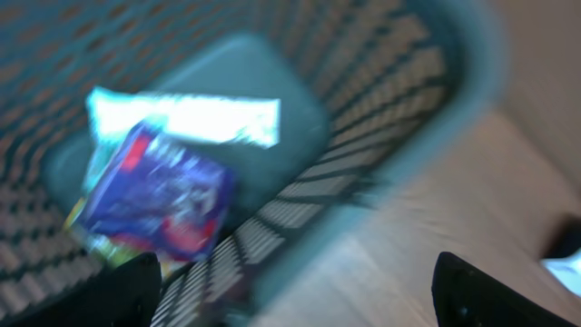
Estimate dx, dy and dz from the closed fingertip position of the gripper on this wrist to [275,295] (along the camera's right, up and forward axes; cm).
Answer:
(-0.8, -4.0, 7.0)

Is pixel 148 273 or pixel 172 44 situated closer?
pixel 148 273

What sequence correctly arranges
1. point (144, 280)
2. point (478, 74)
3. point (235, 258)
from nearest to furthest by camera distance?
point (144, 280)
point (478, 74)
point (235, 258)

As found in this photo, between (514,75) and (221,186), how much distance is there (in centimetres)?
52.8

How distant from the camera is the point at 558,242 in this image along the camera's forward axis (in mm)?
508

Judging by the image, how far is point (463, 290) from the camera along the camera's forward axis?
0.076m

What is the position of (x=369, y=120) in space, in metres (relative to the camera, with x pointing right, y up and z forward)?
(0.088, 0.050, 0.335)

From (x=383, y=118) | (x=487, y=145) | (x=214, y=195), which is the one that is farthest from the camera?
(x=487, y=145)

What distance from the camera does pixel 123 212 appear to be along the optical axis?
0.954 feet

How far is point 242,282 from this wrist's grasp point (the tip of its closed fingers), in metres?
0.098

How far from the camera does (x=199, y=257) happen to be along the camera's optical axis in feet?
1.051

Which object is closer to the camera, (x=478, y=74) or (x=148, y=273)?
(x=148, y=273)

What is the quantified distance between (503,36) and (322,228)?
511 millimetres

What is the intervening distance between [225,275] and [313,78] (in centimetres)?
29.0

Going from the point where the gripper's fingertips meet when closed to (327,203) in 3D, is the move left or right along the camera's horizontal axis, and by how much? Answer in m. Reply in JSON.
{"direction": "right", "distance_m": 0.025}

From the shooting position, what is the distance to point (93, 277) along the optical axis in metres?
0.321

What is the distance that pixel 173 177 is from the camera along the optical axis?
0.317 m

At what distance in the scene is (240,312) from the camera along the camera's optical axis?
16.0 centimetres

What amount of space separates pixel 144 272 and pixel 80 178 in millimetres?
362

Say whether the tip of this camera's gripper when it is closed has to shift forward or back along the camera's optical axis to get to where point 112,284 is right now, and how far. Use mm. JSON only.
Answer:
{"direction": "back", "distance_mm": 23}

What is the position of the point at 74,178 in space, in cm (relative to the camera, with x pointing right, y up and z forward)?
(-27.3, -1.8, 36.8)

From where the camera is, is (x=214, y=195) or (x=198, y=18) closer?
(x=214, y=195)

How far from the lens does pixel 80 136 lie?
1.228ft

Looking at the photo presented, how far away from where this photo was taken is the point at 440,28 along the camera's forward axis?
0.753ft

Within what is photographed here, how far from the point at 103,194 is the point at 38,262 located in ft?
0.273

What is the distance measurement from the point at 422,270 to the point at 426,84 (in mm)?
335

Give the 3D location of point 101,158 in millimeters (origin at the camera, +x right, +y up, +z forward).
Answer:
(-229, 7, 352)
